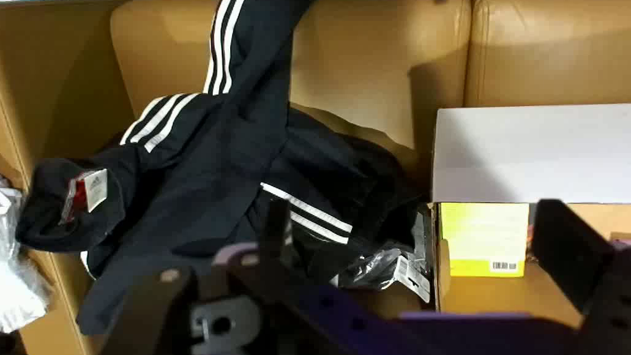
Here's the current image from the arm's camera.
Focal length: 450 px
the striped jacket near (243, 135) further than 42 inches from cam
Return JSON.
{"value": false}
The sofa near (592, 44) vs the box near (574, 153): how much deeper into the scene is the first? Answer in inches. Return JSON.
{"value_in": 4.8}
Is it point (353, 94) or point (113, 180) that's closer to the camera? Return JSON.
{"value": "point (113, 180)"}
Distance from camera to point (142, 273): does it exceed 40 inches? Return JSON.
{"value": false}
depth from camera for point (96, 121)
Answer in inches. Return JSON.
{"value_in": 28.1}
